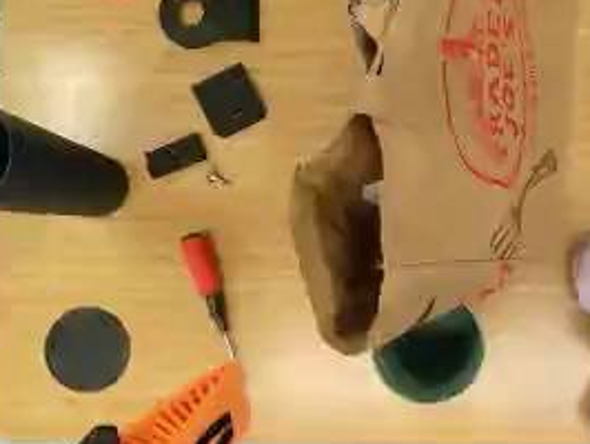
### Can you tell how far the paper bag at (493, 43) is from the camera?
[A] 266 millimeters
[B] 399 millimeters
[B]

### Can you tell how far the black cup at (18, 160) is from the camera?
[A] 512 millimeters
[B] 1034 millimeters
[A]

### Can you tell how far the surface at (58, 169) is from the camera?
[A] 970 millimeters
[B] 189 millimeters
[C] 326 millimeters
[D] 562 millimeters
[D]

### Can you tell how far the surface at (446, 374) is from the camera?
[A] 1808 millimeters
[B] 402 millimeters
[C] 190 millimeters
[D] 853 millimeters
[B]

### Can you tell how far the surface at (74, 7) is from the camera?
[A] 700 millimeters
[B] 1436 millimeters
[A]

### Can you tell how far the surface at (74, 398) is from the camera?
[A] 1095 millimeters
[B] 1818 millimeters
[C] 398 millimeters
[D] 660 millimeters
[D]

